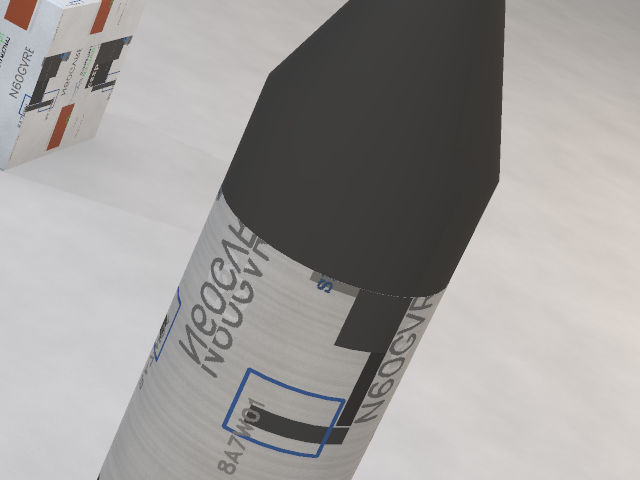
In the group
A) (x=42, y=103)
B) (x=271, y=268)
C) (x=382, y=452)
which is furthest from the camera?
(x=42, y=103)

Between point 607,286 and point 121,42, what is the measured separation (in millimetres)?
357

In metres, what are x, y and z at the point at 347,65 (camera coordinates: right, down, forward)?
(0.008, -0.049, 0.448)

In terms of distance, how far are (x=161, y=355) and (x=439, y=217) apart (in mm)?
101

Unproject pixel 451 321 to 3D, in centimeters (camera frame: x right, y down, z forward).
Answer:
(7.1, 4.4, 86.2)

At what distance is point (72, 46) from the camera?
2.620 feet

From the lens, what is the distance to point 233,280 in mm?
468

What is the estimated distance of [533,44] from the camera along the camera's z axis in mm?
1547

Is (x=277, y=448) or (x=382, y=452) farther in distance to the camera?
(x=382, y=452)

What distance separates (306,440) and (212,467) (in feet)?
0.10

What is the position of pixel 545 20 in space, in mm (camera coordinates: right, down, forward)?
(236, -230, 1671)

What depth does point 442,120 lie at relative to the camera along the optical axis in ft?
1.46

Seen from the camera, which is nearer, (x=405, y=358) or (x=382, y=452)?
(x=405, y=358)

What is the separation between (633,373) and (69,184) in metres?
0.33

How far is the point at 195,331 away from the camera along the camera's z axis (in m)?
0.48

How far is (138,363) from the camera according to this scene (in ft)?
2.24

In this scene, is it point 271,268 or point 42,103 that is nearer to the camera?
point 271,268

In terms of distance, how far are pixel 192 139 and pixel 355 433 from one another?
1.579 feet

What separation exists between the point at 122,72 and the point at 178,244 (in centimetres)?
22.7

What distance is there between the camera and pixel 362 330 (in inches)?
18.31

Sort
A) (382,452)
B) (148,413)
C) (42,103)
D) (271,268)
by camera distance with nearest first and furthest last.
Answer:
(271,268) < (148,413) < (382,452) < (42,103)

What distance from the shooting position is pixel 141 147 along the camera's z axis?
904 mm

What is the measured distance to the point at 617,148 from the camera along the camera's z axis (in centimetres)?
132.7
